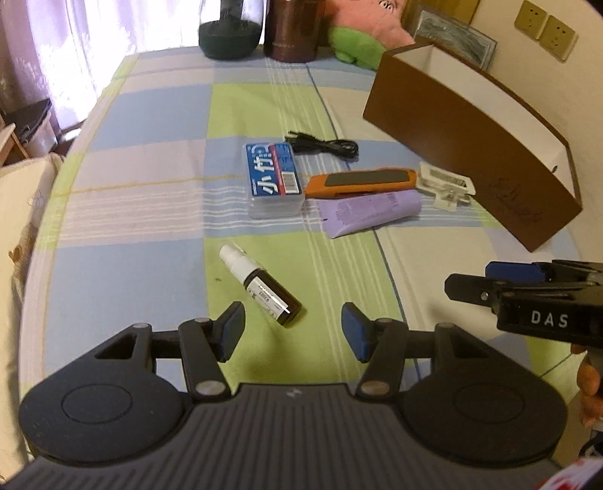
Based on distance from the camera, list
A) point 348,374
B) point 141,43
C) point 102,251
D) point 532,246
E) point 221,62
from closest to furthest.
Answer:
1. point 348,374
2. point 102,251
3. point 532,246
4. point 221,62
5. point 141,43

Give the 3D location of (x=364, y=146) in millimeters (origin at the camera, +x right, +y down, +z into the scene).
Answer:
(96, -126, 360)

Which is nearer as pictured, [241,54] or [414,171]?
[414,171]

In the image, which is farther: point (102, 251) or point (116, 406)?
point (102, 251)

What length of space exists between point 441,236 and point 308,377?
0.22 meters

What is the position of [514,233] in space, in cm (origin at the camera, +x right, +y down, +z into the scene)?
(32.2, -0.8, 31.7)

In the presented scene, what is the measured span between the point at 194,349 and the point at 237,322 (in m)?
0.05

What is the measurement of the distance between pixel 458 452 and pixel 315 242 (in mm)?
242

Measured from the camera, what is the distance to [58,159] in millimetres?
645

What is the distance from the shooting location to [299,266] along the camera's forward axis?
0.26m

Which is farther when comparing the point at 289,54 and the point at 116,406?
the point at 289,54

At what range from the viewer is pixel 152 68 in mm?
413

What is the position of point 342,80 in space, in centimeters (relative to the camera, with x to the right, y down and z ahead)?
(9.0, -29.3, 45.4)

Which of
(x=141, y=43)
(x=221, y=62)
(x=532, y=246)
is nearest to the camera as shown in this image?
(x=532, y=246)

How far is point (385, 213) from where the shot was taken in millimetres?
280

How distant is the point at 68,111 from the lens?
114.1 cm

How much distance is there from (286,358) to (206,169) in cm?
21.8

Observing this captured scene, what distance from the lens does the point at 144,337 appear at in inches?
3.20

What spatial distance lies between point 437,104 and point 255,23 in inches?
14.85

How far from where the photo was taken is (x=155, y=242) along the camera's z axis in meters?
0.25

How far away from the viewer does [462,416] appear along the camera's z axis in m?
0.04

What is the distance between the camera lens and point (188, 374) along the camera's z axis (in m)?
0.07

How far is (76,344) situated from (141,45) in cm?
149.5
